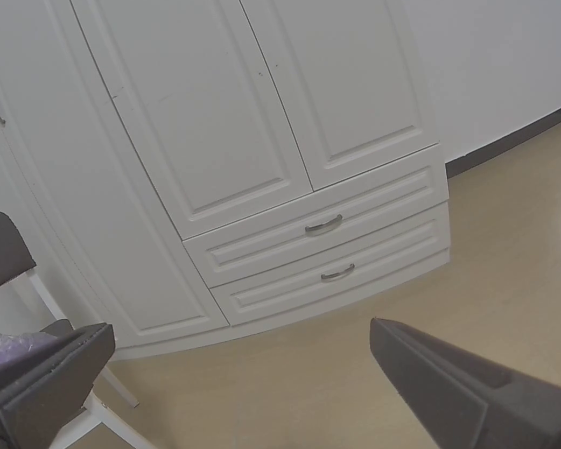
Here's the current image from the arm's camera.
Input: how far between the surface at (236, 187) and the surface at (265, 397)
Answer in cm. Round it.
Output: 61 cm
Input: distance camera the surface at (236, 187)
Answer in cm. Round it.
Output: 73 cm
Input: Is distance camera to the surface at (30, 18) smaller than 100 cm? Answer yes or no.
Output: yes
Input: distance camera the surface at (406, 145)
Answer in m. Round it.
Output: 0.73 m
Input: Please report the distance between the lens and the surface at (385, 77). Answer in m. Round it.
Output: 0.64 m
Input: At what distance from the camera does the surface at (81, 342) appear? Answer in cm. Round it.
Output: 7 cm
